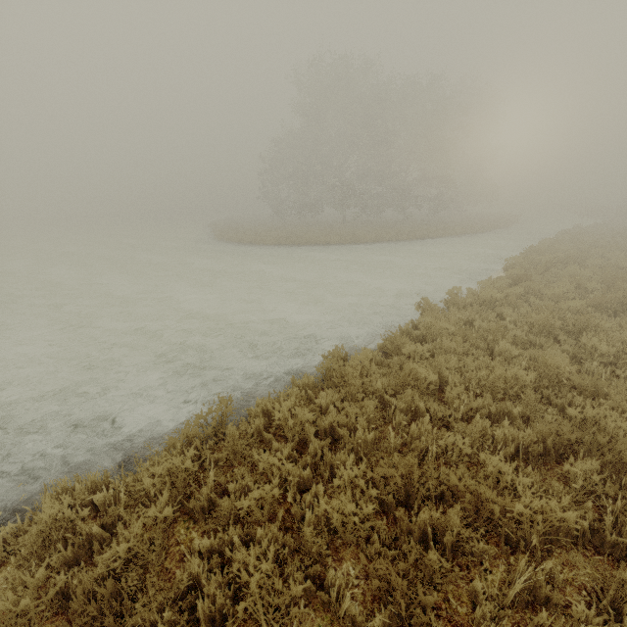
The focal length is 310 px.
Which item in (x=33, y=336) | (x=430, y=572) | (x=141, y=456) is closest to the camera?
(x=430, y=572)

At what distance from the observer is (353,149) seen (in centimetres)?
3144

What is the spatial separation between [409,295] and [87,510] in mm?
10743

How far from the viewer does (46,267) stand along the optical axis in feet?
61.7

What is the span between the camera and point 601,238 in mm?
20625

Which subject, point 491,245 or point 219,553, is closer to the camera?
point 219,553

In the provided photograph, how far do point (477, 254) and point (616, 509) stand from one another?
62.9 ft

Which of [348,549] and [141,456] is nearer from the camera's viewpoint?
[348,549]

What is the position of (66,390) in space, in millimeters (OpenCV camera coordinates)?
(-5043, 1568, 6391)

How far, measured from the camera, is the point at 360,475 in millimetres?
3490

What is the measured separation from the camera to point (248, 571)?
113 inches

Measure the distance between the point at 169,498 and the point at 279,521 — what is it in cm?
122

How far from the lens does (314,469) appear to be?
13.1ft

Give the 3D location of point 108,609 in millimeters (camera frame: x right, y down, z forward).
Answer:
(-1551, 2240, 2369)

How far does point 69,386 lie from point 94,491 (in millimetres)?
3928

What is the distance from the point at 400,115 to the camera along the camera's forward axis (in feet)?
100

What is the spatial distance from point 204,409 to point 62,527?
2303mm

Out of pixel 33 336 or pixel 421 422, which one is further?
pixel 33 336

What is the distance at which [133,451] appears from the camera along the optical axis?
14.7 feet

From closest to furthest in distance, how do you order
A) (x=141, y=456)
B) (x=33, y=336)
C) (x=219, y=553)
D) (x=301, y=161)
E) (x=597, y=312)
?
(x=219, y=553), (x=141, y=456), (x=597, y=312), (x=33, y=336), (x=301, y=161)
